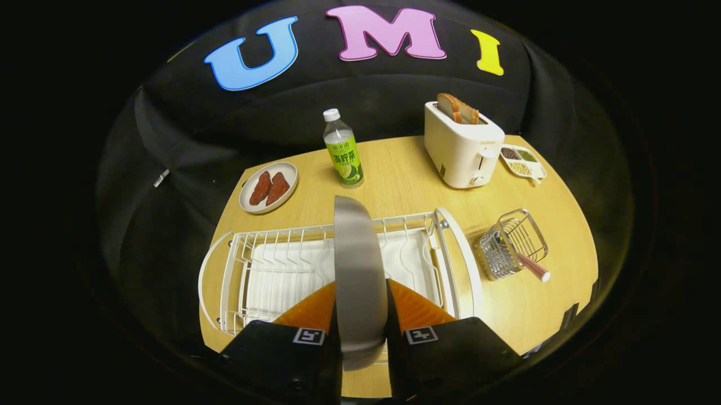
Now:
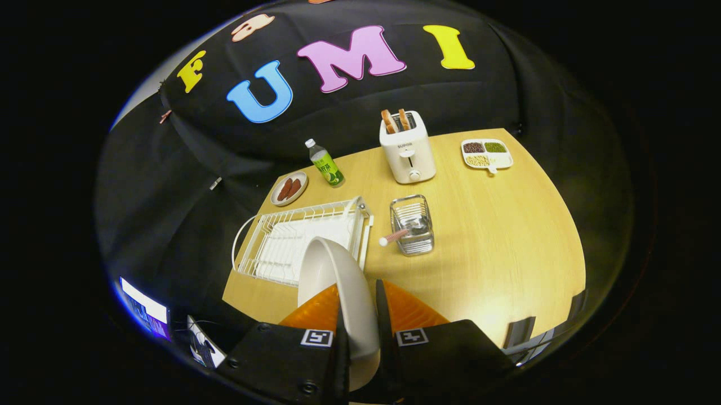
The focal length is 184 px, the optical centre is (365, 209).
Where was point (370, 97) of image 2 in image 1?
[397, 77]
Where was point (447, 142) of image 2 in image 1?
hidden
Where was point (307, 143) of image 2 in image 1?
[329, 114]
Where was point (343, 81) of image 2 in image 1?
[373, 52]
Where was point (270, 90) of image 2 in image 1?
[268, 49]
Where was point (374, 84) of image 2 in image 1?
[405, 64]
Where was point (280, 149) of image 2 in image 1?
[253, 130]
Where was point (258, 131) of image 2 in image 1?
[230, 102]
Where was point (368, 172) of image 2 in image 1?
[398, 170]
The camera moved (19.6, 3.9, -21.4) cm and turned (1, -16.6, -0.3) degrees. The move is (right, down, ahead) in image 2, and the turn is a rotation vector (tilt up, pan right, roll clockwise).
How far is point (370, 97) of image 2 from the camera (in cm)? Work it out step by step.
In image 1: (397, 77)
Lens distortion: too large to triangulate
Depth by eye ≈ 58.9 cm
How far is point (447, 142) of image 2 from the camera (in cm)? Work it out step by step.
In image 1: hidden, so can't triangulate
Depth by eye ≈ 60.0 cm
